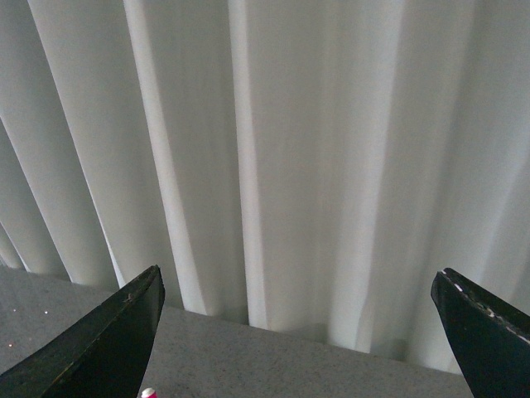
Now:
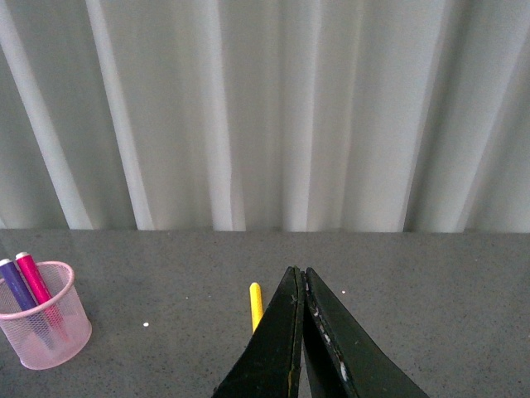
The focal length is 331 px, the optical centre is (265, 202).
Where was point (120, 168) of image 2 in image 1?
[240, 258]
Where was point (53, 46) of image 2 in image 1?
[197, 149]
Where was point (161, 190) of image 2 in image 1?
[281, 293]
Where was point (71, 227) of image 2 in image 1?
[186, 308]
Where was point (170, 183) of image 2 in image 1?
[290, 287]
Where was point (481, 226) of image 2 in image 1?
out of view
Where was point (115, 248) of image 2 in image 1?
[227, 349]
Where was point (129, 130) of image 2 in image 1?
[259, 240]
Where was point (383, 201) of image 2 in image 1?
out of view
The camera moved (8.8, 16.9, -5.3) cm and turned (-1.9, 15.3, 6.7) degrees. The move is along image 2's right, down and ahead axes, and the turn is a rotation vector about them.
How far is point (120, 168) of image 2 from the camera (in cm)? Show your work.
Same point in image 1: (240, 258)
Lens distortion: small
Corrected for the turn = (240, 258) rotated by (1.9, -15.3, -6.7) degrees = (154, 258)
Shift in y = 258 - 168 = 90 px
Pixels from centre = 258 - 202 = 56 px
Depth = (focal length · move down - pixels from centre · move ahead) / shift = (331 · 16.9 - 56 · (-5.3)) / 90 = (5593.9 - (-296.8)) / 90 = 5890.7 / 90 = 65.5 cm
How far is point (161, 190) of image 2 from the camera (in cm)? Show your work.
Same point in image 1: (281, 293)
Lens distortion: small
Corrected for the turn = (281, 293) rotated by (1.9, -15.3, -6.7) degrees = (202, 286)
Shift in y = 286 - 190 = 96 px
Pixels from centre = 286 - 202 = 84 px
Depth = (focal length · move down - pixels from centre · move ahead) / shift = (331 · 16.9 - 84 · (-5.3)) / 96 = (5593.9 - (-445.2)) / 96 = 6039.1 / 96 = 62.9 cm
